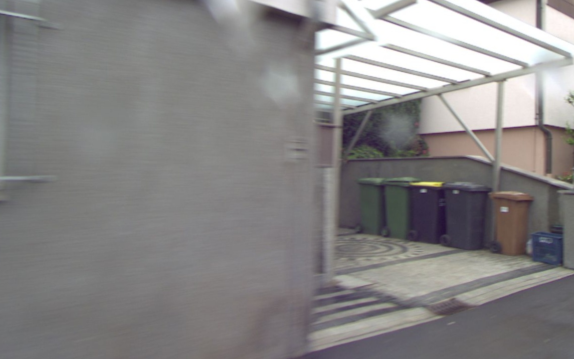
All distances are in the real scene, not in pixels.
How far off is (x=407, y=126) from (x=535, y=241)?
5655 mm

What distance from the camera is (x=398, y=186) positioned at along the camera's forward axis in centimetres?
896

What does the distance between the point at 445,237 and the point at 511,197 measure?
1.30 metres

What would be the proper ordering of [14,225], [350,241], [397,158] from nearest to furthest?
1. [14,225]
2. [350,241]
3. [397,158]

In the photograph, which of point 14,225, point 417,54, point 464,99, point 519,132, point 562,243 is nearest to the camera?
point 14,225

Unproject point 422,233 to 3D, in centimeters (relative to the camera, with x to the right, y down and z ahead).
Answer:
(240, 92, 852)

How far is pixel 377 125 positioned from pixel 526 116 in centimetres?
329

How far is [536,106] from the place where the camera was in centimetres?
999

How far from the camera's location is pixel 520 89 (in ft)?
33.7

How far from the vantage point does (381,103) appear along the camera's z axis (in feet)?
32.5

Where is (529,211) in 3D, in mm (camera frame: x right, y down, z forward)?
(3705, 471, 7228)

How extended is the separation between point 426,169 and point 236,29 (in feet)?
21.5

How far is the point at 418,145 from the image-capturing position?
12.1m

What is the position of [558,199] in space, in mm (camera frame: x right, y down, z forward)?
(4053, 297, 7004)

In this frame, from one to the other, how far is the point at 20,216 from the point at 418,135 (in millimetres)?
10622

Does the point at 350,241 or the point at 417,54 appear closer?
the point at 417,54

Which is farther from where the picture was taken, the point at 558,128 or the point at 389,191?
the point at 558,128

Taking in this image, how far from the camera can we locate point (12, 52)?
2593 millimetres

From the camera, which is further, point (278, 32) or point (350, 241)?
point (350, 241)

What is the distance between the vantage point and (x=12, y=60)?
8.52 ft

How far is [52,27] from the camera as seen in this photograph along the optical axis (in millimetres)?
2689

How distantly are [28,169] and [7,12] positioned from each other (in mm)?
741

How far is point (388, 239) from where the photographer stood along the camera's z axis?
873cm
